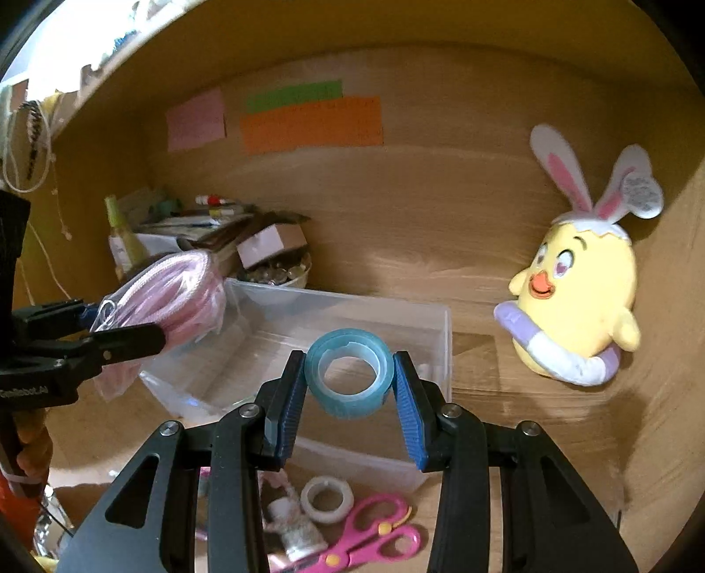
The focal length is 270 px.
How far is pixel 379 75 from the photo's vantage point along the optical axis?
24.5cm

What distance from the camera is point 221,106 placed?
12.31 inches

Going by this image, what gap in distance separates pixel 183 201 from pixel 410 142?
41.0 centimetres

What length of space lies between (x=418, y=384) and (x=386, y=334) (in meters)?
0.192

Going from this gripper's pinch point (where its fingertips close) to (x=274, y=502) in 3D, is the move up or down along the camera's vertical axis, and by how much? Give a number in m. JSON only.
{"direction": "down", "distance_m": 0.115}

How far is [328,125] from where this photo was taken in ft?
0.980

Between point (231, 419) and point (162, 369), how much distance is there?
0.666ft

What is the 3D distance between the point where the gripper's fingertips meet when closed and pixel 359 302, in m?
0.145

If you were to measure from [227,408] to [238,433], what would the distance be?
0.220 m

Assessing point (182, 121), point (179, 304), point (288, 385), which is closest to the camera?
point (288, 385)

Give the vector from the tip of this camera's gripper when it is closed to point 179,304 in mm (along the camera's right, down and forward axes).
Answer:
(-95, -30, 3)

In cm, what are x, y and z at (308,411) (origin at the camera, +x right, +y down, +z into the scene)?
(-3.7, 11.4, 24.6)

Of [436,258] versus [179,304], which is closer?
[179,304]

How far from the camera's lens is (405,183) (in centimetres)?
31.4

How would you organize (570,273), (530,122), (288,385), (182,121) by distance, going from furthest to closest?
(182,121), (530,122), (570,273), (288,385)

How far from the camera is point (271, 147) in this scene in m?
0.335

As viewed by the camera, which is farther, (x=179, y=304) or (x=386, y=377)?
(x=179, y=304)

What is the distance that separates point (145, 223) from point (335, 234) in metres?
0.324

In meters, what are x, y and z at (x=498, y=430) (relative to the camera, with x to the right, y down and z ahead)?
(0.048, 0.043, 0.068)

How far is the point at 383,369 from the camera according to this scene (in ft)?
0.369

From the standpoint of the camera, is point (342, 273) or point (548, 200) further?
point (342, 273)

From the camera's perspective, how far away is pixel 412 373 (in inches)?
3.96

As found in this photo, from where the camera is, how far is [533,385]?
0.239 meters

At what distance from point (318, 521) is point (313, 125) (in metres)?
0.412

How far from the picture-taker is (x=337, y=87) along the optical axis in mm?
267

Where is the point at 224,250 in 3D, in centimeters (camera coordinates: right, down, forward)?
(-16.6, -5.9, 34.1)

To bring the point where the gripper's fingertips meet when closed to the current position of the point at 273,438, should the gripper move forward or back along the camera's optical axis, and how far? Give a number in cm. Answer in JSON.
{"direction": "back", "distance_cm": 5.9}
